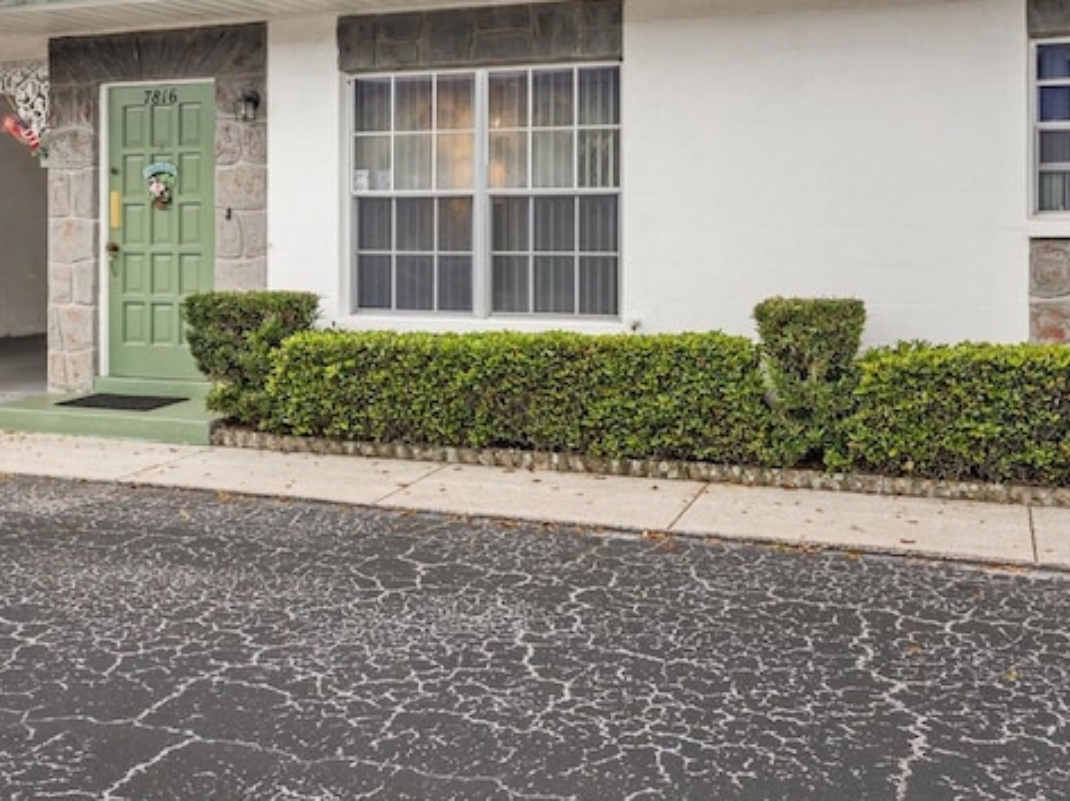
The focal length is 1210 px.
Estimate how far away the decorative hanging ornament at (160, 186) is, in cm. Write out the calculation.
Edges: (160, 160), (160, 209)
True size ≈ 37.5 cm
Size in pixels = 209 − 160 = 49 px
Distance = focal length × true size / size in pixels = 1210 × 37.5 / 49 = 926.0 cm
